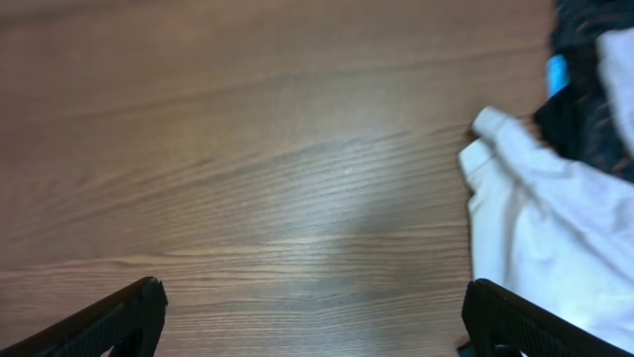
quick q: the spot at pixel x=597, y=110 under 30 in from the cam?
Yes.

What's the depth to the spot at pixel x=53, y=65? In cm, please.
48.1

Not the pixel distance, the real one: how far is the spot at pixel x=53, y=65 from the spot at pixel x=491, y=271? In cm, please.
66.7

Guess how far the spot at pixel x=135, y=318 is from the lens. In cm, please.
8.0

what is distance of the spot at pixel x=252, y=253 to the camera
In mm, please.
419

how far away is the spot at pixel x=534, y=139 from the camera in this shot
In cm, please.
38.3

